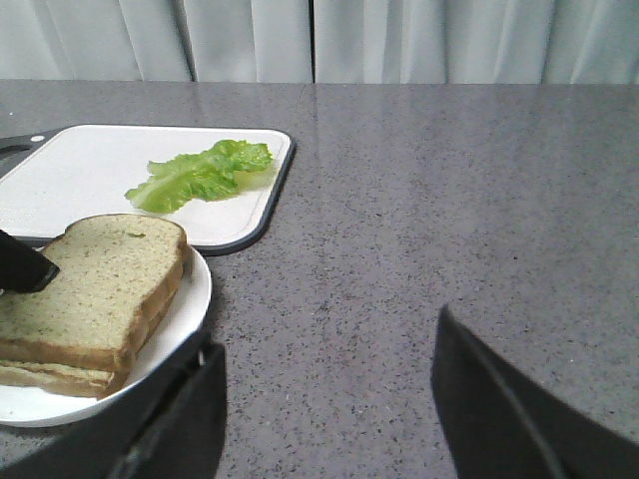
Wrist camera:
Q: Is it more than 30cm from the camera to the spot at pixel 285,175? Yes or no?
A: yes
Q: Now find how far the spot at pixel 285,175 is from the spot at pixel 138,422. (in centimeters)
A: ~47.4cm
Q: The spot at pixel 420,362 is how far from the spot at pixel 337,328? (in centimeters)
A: ~6.3cm
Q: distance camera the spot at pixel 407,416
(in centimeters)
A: ~29.8cm
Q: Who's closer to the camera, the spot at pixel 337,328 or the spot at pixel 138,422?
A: the spot at pixel 138,422
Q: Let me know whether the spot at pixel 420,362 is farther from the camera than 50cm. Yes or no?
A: no
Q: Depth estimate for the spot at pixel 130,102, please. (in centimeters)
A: ~73.8cm
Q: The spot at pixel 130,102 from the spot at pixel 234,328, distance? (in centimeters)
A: ~50.8cm
